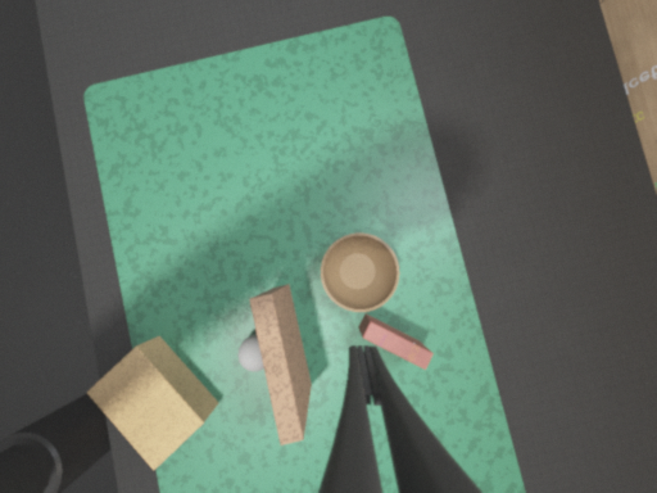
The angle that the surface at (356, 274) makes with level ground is 0 deg.
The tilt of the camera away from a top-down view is 3 deg.
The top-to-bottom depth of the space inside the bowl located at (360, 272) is 3 centimetres.
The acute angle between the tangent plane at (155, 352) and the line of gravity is 0 deg.
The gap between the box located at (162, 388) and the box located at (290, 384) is 9 centimetres.
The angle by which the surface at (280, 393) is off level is 0 deg.
